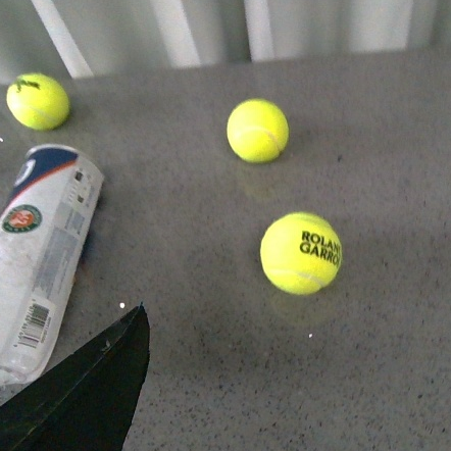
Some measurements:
How far to the left or right of where the gripper is pointing is the can at x=8, y=310?
A. 20.7 cm right
B. 20.7 cm left
-> B
how far do the fingers have to go forward to get to the tennis ball at x=301, y=244
A. 4.2 cm
B. 9.0 cm
C. 19.6 cm
-> C
how far is the can at x=8, y=310 in front of gripper along the direction its pointing
A. 15.0 cm
B. 22.3 cm
-> A
